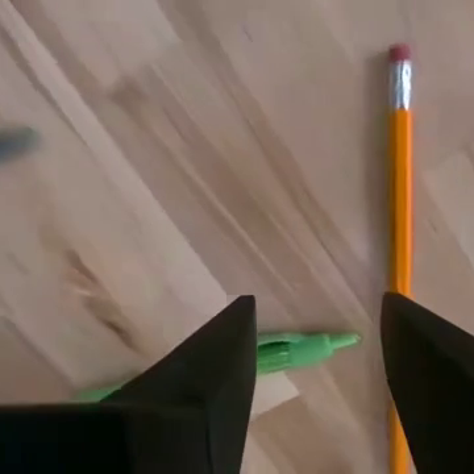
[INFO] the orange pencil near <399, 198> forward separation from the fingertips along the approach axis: 0.053 m
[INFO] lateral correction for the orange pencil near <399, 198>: right: 0.034 m
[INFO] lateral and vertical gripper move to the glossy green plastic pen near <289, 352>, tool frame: left: 0.005 m, down: 0.050 m
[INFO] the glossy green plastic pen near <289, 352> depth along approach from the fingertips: 0.051 m
